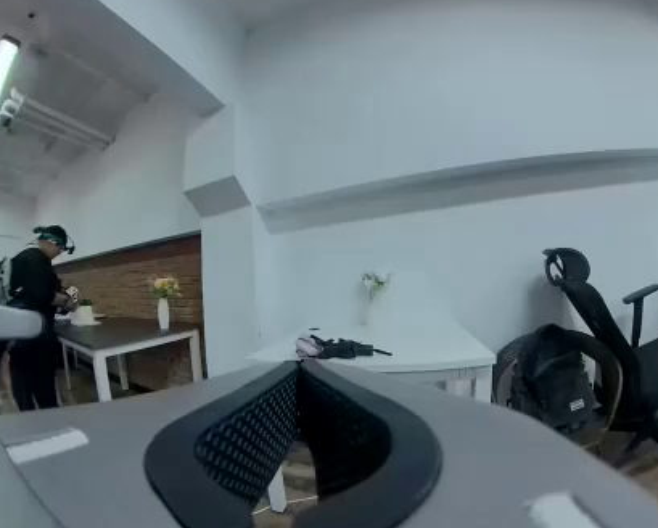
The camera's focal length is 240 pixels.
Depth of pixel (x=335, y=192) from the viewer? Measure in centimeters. Its depth is about 126.5 centimeters.
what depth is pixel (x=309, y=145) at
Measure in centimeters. 125.9 centimeters or so.
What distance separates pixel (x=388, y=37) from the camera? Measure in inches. 45.6 inches, roughly.
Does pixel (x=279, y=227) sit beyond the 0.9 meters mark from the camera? Yes
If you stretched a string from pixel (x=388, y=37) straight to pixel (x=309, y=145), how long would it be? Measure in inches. Estimated: 35.8 inches.
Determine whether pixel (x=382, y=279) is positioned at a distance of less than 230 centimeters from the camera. Yes
